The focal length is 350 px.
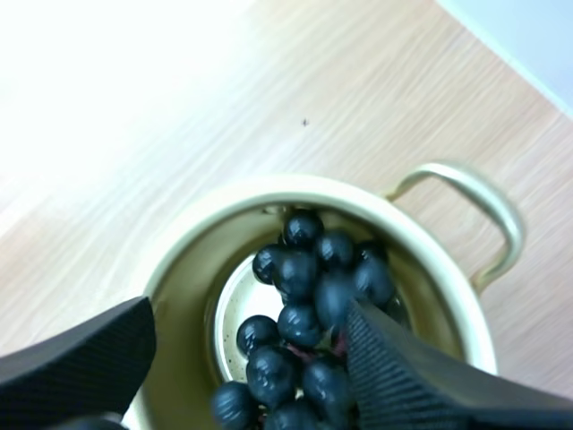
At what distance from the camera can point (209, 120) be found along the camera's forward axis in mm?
249

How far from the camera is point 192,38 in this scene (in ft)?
0.856

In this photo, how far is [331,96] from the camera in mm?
234

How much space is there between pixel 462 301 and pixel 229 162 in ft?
0.555

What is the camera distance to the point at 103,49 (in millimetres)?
276

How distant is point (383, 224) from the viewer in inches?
5.64

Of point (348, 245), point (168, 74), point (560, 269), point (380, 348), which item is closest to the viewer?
point (380, 348)

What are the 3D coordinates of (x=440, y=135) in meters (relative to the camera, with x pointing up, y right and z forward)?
(0.052, 0.095, 0.217)

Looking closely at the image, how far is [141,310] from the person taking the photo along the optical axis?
0.355 feet

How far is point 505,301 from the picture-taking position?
198 mm

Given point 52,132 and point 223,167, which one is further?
point 52,132

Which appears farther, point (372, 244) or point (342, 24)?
point (342, 24)

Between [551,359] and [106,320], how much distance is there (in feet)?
0.730

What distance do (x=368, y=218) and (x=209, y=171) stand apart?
0.136m

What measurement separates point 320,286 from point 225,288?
9.1cm

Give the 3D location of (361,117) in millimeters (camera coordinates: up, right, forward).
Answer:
(66, 48, 228)

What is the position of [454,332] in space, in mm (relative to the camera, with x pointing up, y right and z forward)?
(-45, 66, 136)

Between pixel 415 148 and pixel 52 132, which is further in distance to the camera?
pixel 52 132

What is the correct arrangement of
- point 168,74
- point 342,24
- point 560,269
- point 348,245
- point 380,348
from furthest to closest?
point 168,74 > point 342,24 > point 560,269 > point 348,245 > point 380,348

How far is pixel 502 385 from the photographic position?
0.202 ft

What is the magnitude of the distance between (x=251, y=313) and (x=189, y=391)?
2.19 inches

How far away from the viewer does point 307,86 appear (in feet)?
0.780

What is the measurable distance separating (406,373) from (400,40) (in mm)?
224
